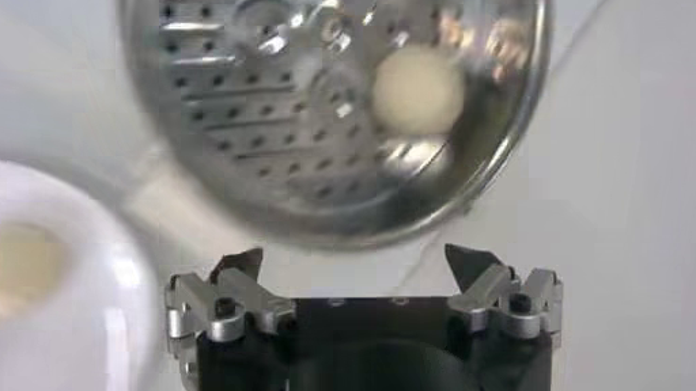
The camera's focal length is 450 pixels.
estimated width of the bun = 7.0 cm
